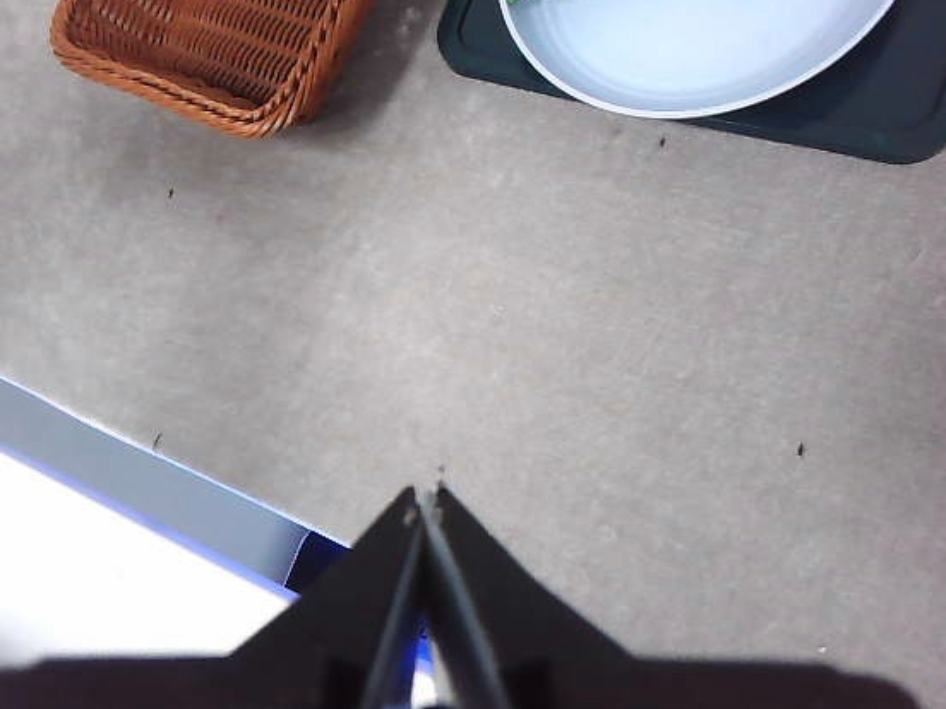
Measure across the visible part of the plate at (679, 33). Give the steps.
True span ≈ 16.2 cm
Edges: (511, 33), (866, 33)
Apparent span = 866 - 511 = 355 px
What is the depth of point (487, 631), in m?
0.084
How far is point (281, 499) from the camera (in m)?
0.425
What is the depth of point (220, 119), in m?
0.414
